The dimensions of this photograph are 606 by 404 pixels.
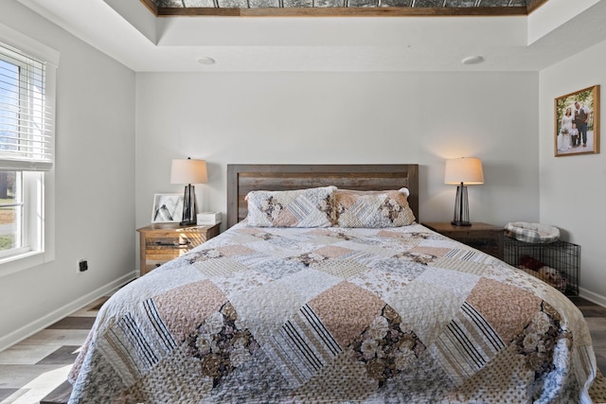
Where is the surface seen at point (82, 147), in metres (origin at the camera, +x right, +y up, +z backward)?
(-1.96, 0.49, -2.52)

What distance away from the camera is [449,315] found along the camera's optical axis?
1026 millimetres

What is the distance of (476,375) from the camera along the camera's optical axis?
102 centimetres

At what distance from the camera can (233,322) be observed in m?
1.02

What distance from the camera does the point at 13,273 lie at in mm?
1944

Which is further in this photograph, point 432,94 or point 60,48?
point 432,94

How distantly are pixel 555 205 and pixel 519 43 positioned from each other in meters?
1.69

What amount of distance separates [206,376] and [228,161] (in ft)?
8.16

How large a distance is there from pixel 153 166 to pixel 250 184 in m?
1.14

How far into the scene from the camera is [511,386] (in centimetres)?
102

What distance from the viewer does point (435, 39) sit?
2.53 metres

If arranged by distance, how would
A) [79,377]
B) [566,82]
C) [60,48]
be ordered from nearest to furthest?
[79,377]
[60,48]
[566,82]

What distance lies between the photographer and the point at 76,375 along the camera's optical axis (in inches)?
42.4

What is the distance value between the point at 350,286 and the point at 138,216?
2974 millimetres

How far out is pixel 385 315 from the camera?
1025 mm

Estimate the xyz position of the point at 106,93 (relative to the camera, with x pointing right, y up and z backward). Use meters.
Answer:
(-1.93, 1.07, -2.78)

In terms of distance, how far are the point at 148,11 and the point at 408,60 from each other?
2419 millimetres

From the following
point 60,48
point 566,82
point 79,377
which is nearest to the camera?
point 79,377

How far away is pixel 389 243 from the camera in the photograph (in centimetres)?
187

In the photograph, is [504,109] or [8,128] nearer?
[8,128]

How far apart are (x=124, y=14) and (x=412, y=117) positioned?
111 inches

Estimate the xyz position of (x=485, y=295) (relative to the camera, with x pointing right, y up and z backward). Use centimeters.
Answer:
(69, -35, -107)

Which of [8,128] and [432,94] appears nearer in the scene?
[8,128]
